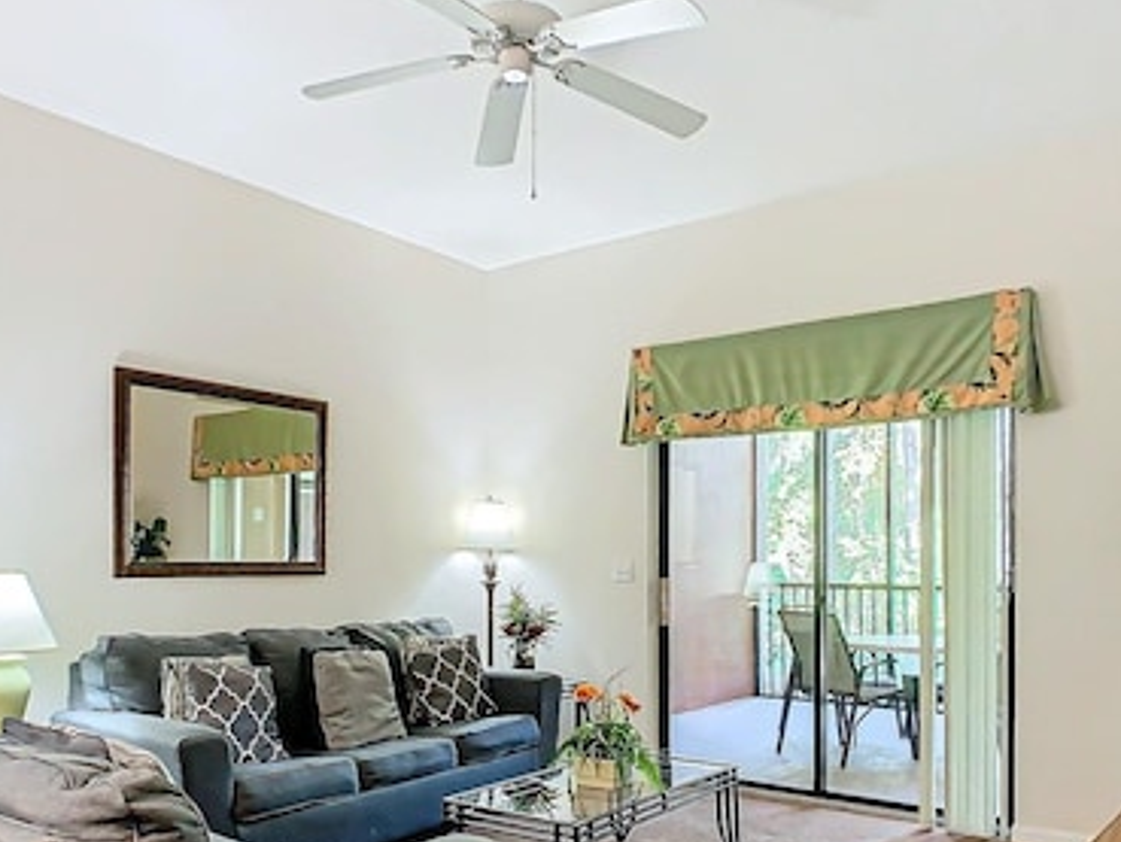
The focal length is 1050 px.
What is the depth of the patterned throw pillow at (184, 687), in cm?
398.5
